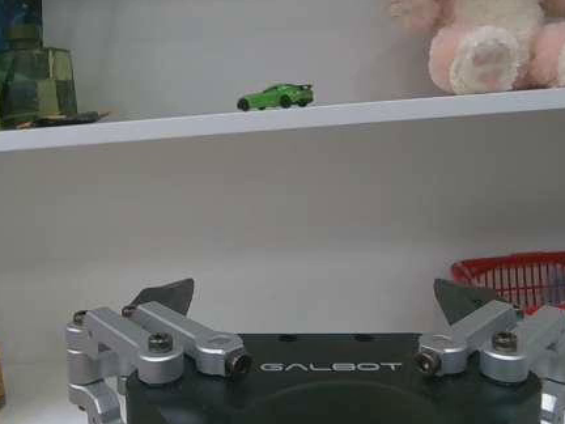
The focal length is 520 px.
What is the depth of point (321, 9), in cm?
68.5
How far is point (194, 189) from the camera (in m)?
0.721
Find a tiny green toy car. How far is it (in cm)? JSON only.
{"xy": [275, 97], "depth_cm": 51.3}
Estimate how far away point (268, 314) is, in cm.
74.4
